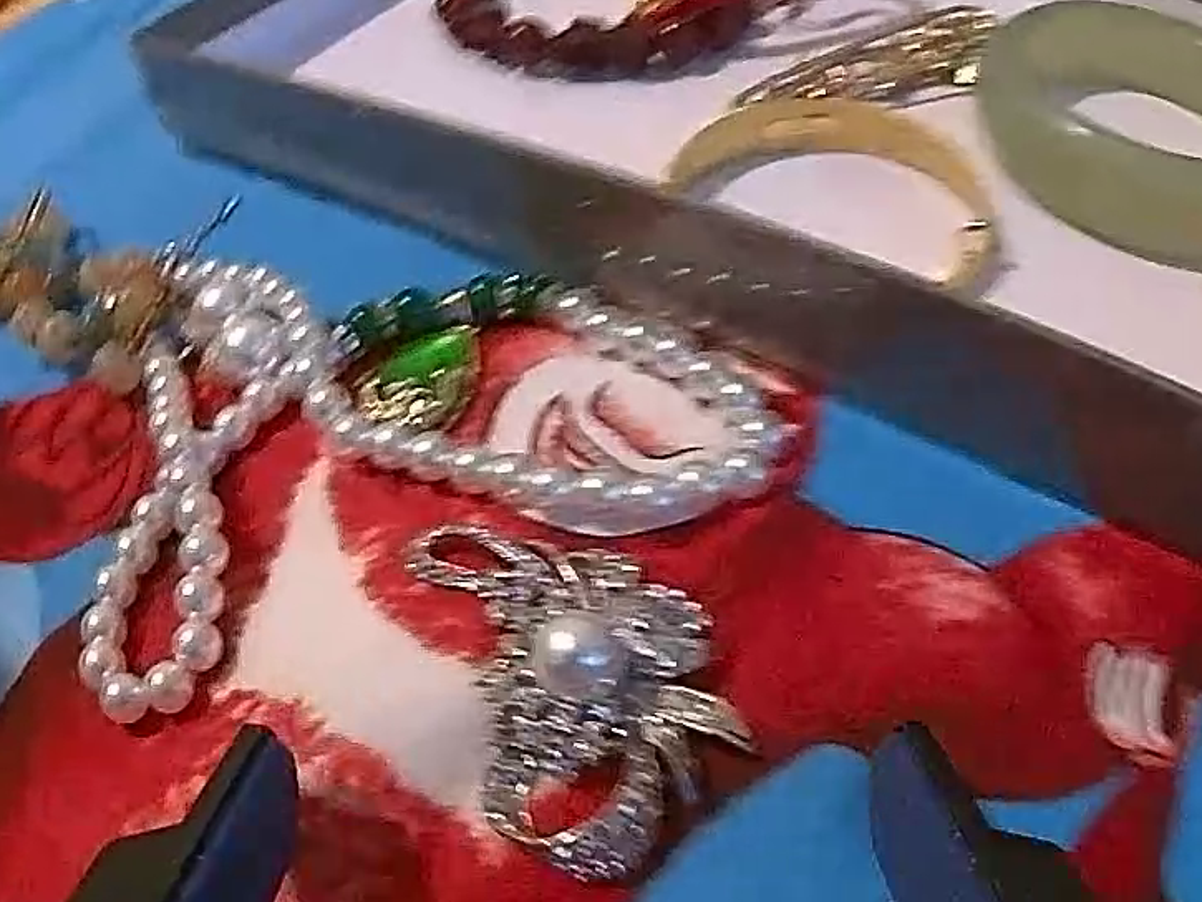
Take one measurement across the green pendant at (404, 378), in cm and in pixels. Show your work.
True size ~ 2.0 cm
Edge pixels: (360, 378), (476, 378)
Apparent size = 476 - 360 = 116 px
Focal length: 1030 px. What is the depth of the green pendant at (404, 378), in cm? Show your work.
Depth = focal length * true size / apparent size = 1030 * 2.0 / 116 = 17.8 cm
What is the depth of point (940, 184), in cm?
19.1
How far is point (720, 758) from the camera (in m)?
0.128
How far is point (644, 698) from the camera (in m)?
0.128
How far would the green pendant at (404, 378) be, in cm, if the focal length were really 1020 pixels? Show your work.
Depth = focal length * true size / apparent size = 1020 * 2.0 / 116 = 17.6 cm
